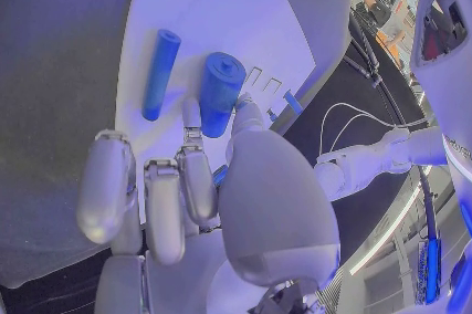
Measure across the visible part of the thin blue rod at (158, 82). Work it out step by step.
True size ≈ 4.9 cm
Edge pixels: (151, 119), (170, 31)
Size in pixels = √((170 − 151)² + (119 − 31)²) = 90 px
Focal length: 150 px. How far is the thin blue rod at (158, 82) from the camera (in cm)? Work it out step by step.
Depth = focal length × true size ÷ size in pixels = 150 × 4.9 ÷ 90 = 8.2 cm
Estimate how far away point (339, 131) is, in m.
0.603
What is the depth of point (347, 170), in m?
0.316
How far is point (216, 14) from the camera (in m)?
0.089
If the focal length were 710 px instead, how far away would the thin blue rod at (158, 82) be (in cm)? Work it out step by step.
Depth = focal length × true size ÷ size in pixels = 710 × 4.9 ÷ 90 = 38.7 cm
